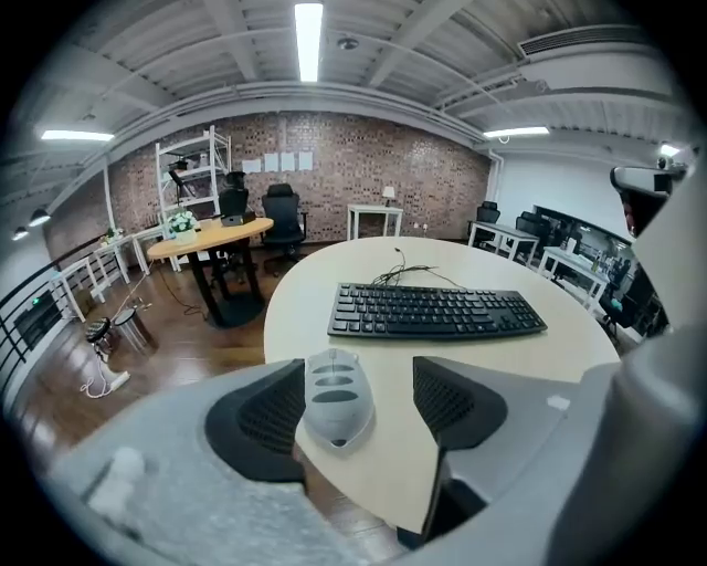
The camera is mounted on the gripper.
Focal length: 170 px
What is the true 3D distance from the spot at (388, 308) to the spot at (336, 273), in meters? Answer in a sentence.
The direct distance between the spot at (388, 308) and the spot at (336, 273) works out to 0.204 meters.
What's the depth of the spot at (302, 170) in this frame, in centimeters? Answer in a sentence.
The distance from the camera to the spot at (302, 170) is 236.4 centimeters.
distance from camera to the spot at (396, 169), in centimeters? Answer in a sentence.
Looking through the camera, the spot at (396, 169) is about 273.4 centimeters away.
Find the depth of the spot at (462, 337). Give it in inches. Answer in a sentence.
Relative to the camera, the spot at (462, 337) sits at a depth of 8.9 inches.
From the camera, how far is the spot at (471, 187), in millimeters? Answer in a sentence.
From the viewpoint of this photo, the spot at (471, 187) is 3243 millimeters away.
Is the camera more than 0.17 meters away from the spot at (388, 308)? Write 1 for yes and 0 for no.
1
